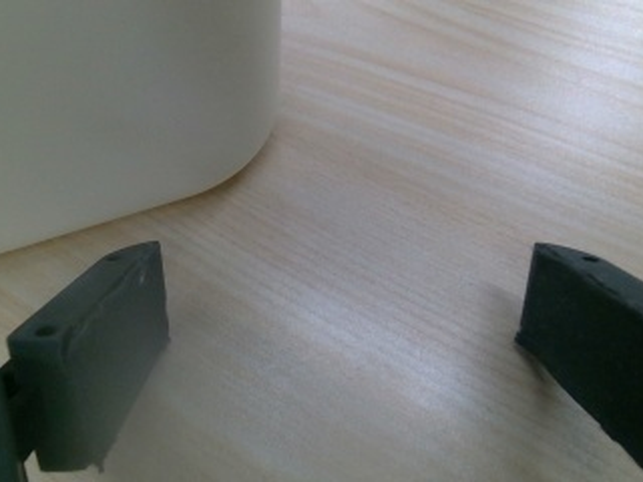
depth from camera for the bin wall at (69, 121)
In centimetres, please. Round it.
8 centimetres
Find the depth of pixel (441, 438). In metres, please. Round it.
0.09 metres
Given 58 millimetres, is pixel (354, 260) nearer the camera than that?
no
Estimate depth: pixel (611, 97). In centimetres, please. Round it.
14 centimetres
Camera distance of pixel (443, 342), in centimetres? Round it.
10 centimetres
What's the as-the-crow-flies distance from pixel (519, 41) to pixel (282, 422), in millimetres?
144 millimetres
